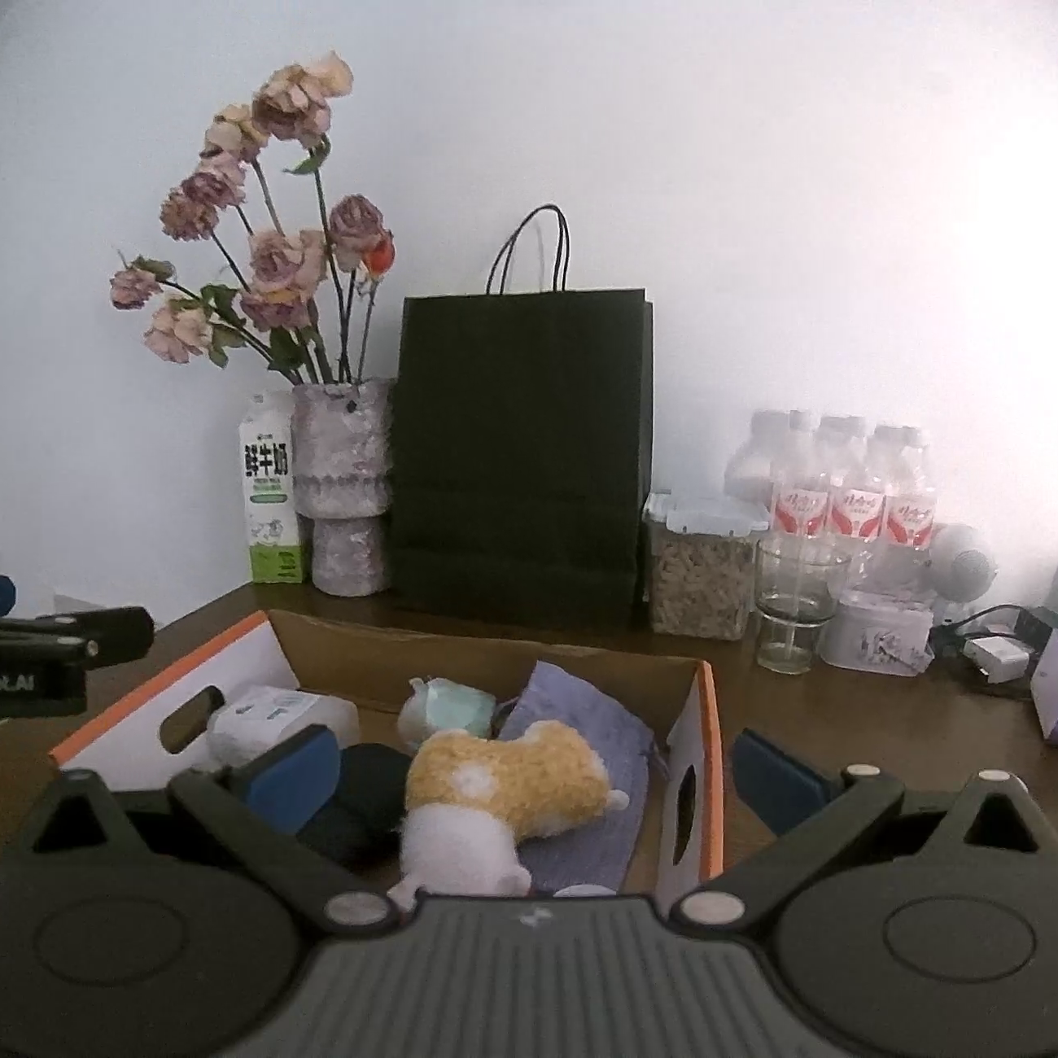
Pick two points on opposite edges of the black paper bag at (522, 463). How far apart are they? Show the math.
Physical span ≈ 32.4 cm
Edges: (522, 294), (522, 622)
Apparent span = 622 − 294 = 328 px
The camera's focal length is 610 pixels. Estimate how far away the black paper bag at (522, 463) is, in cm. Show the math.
Distance from the camera = focal length × physical span / apparent span = 610 × 32.4 / 328 = 60.3 cm
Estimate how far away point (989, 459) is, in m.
0.530
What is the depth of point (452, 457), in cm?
58.6
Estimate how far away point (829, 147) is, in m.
0.468
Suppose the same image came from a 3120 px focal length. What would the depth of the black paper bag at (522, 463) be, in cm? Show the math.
Distance from the camera = focal length × physical span / apparent span = 3120 × 32.4 / 328 = 308.2 cm
